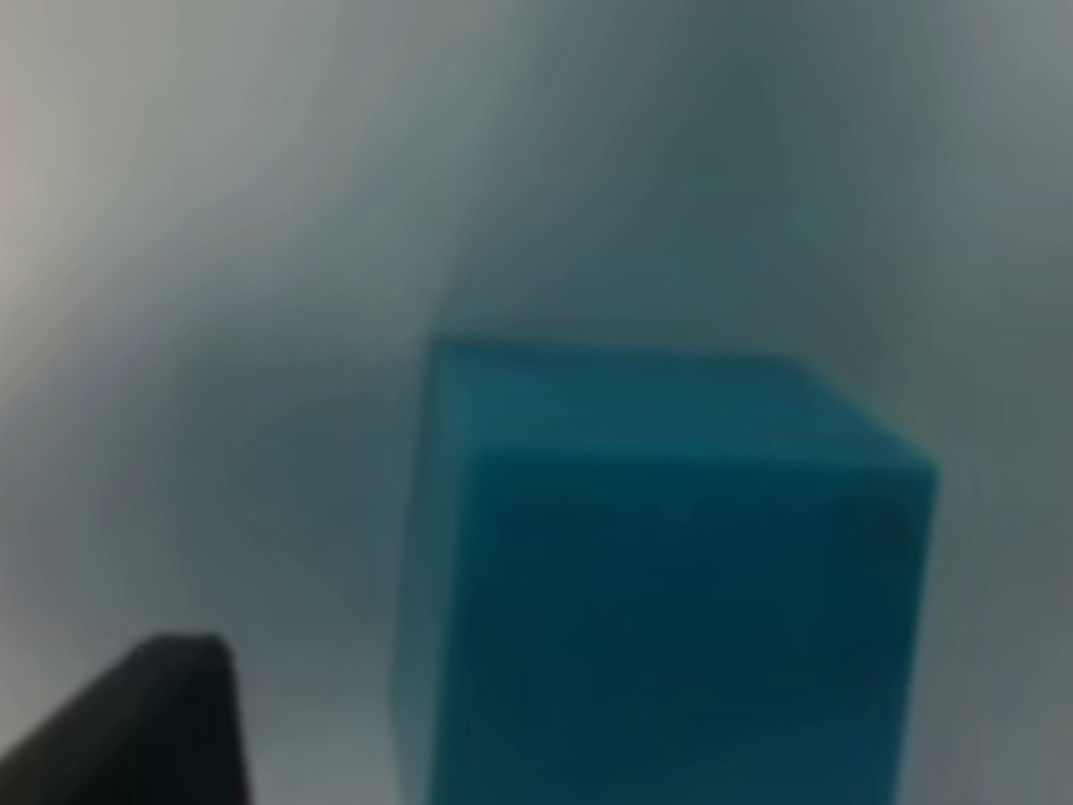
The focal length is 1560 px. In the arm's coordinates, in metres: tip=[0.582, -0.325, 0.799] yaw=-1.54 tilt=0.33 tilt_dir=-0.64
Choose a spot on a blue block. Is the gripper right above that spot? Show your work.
Blue block: at (668, 548)
Where the gripper would land: (707, 696)
Gap right in the picture: about -0.003 m
Gap up in the picture: about 0.012 m
Picture right, in the arm's axes = (cos(yaw), sin(yaw)) = (cos(-1.54), sin(-1.54)) = (0.031, -1.000)
Picture up, in the arm's axes = (-sin(yaw), cos(yaw)) = (1.000, 0.031)
Move = gap right * picture right + gap up * picture up = -0.003 * (0.031, -1.000) + 0.012 * (1.000, 0.031) = (0.012, 0.003) m
Target = tip + move = (0.582, -0.325) + (0.012, 0.003) = (0.594, -0.322) m
Length of the move = sqrt(0.012^2 + 0.003^2) = 0.012 m
Lined up (within 0.02 m)? 0.012 < 0.02, so yes
